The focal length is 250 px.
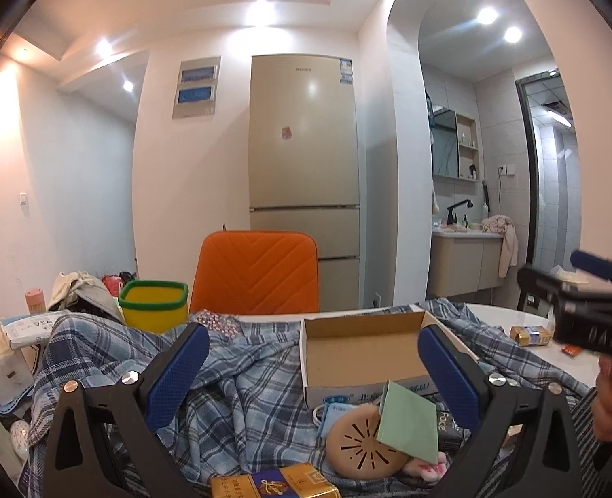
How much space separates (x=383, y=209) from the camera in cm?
145.5

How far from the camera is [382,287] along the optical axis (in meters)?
1.510

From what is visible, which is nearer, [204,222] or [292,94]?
[292,94]

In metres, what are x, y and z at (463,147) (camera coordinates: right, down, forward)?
(1.357, -0.888, 1.702)

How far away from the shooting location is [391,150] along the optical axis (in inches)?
51.10

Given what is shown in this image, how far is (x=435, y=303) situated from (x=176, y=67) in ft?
7.040

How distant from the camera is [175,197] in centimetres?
149.8

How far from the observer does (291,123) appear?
1058mm

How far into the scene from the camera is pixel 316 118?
1.070 meters

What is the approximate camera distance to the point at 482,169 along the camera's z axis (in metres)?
1.778

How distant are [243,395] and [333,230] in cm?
96.3

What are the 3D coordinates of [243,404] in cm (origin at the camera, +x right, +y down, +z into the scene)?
(-7.7, 18.7, 25.1)

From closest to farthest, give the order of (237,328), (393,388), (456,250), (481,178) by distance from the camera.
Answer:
(393,388)
(237,328)
(456,250)
(481,178)

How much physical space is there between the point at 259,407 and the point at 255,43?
2.093 metres

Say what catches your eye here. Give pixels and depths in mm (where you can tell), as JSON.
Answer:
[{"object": "green cloth", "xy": [409, 419], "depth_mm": 179}, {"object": "yellow bin", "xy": [155, 302]}, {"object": "blue plaid shirt", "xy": [240, 387]}, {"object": "orange chair", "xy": [255, 274], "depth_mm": 628}, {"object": "gold-blue carton", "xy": [272, 488]}]

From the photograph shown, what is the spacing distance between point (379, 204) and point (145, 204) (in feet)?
5.227

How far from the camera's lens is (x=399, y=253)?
4.341 ft

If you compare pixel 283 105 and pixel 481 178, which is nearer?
pixel 283 105
